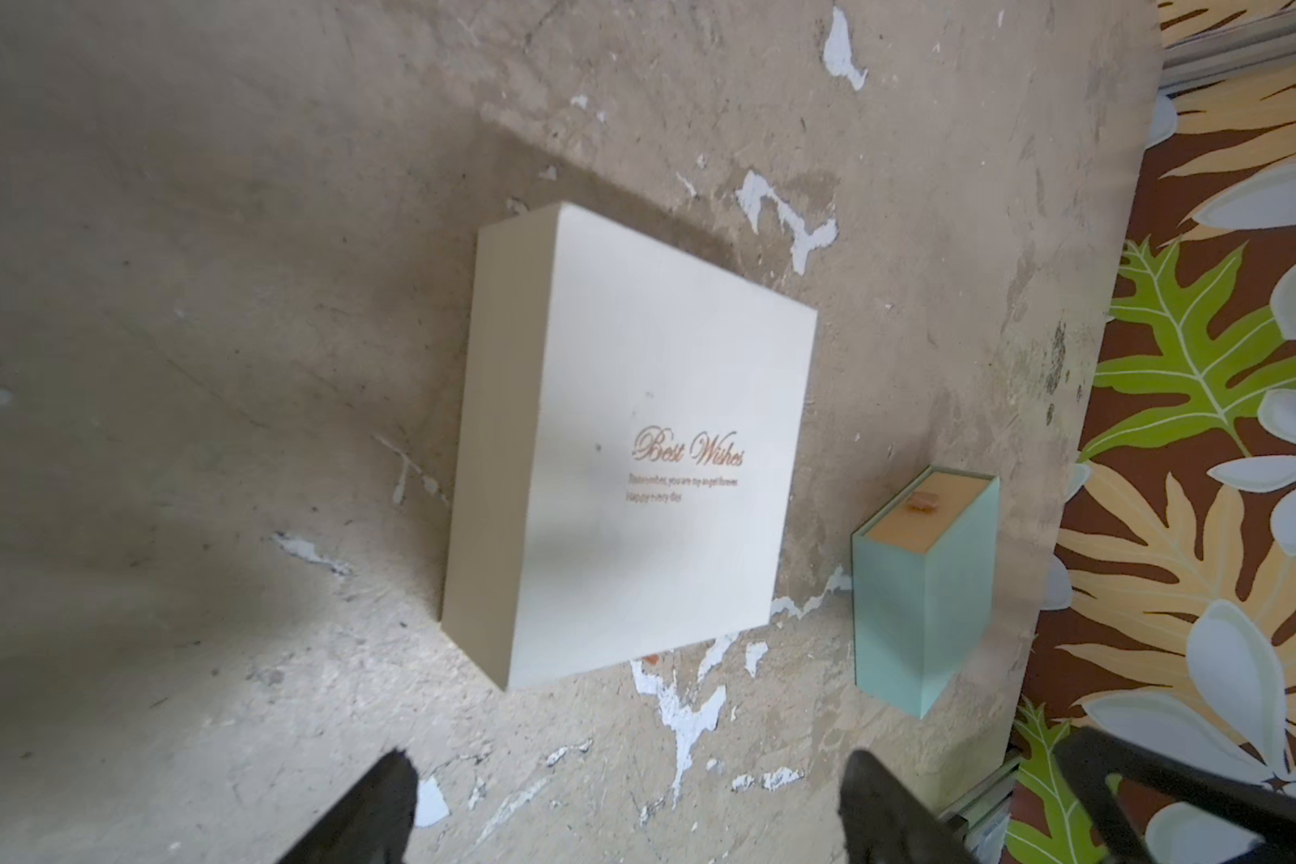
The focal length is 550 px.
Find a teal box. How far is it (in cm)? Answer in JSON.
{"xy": [924, 558], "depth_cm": 24.6}
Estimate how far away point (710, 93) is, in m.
0.167
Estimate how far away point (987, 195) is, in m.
0.315
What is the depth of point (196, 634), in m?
0.105
